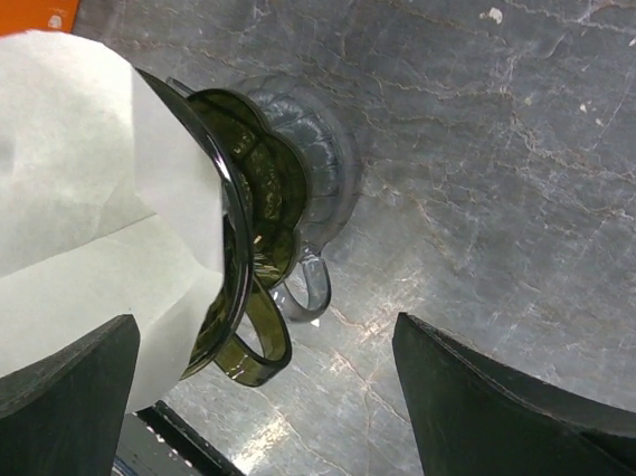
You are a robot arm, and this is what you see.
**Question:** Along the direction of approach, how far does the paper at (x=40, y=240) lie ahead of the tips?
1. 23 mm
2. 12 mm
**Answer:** 1

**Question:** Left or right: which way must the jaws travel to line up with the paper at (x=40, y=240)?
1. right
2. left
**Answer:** 2

